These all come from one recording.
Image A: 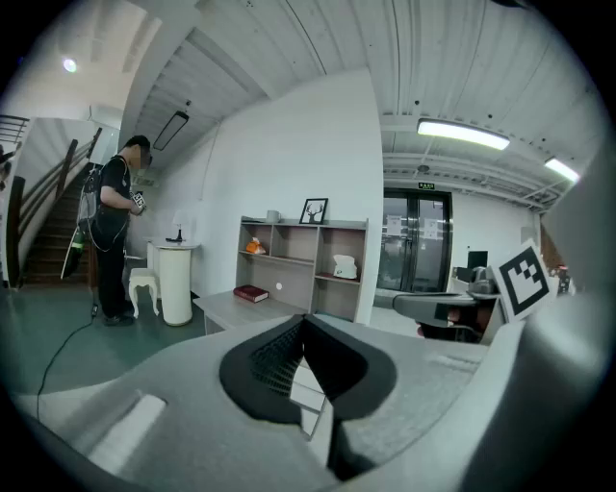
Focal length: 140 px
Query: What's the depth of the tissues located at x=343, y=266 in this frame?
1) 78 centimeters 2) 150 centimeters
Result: 1
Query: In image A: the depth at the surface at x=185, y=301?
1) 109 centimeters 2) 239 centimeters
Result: 1
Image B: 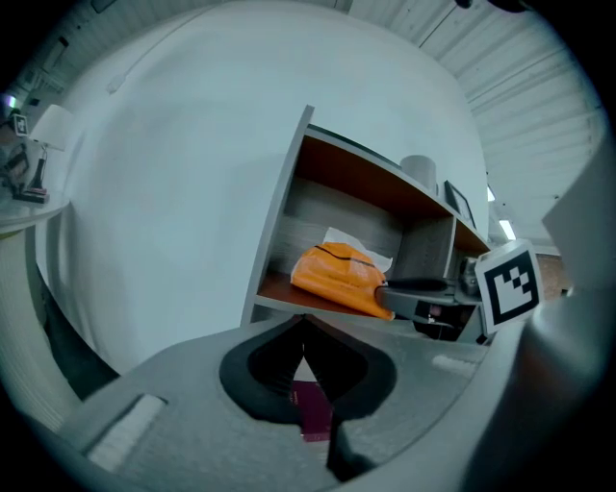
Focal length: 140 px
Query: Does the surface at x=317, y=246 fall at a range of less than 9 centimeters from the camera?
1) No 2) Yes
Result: 1
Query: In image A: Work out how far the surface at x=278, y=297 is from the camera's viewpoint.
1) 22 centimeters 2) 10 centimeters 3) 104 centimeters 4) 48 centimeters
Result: 3
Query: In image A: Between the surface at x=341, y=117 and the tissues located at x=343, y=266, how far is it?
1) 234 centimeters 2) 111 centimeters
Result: 2
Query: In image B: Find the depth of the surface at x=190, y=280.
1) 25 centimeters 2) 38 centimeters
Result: 1
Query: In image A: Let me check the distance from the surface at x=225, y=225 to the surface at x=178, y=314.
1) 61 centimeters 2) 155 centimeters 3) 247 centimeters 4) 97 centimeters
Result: 4
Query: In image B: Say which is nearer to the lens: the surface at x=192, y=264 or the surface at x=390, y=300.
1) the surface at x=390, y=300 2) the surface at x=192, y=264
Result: 1
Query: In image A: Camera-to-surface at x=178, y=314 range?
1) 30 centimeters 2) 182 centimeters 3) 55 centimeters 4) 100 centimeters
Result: 4
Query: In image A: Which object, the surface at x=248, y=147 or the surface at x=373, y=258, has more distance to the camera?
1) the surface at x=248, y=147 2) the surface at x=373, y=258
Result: 1
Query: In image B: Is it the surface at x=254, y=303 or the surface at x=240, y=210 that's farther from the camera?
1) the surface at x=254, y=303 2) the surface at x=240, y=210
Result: 2
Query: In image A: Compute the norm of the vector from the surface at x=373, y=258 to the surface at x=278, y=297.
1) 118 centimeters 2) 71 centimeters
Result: 2
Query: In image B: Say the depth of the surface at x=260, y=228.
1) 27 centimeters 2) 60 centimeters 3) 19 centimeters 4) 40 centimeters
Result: 1
